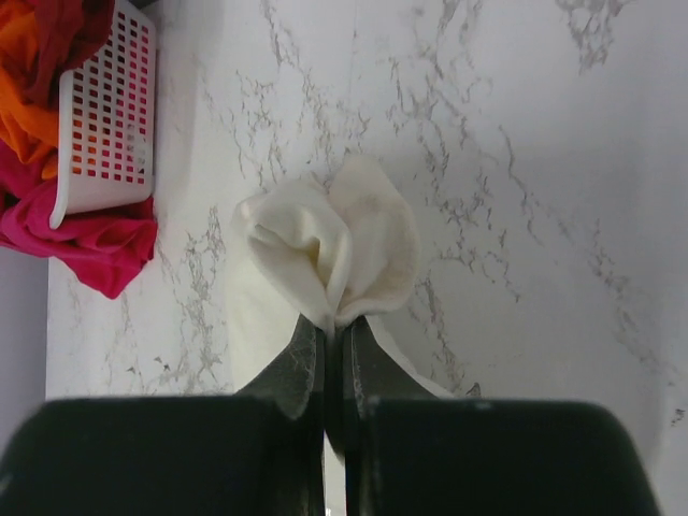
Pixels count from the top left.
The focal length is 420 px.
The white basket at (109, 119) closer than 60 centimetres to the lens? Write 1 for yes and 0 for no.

1

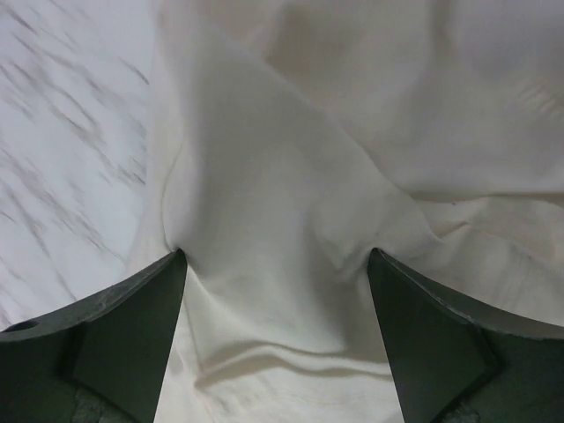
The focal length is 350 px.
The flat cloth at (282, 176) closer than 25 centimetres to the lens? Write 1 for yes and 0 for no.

1

